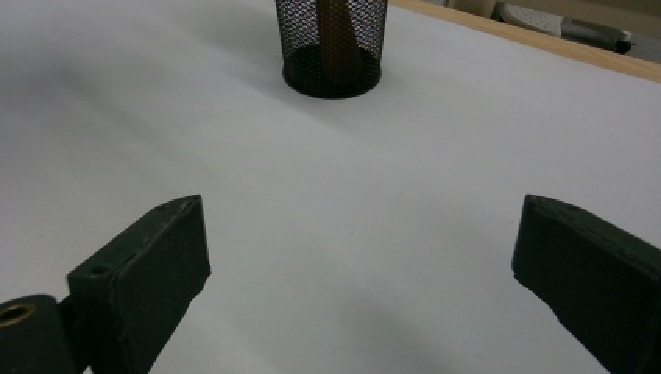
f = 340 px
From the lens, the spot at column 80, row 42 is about 12.7 in away.
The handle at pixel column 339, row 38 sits 9.1 in from the camera.
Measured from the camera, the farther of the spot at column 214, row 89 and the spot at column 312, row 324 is the spot at column 214, row 89.
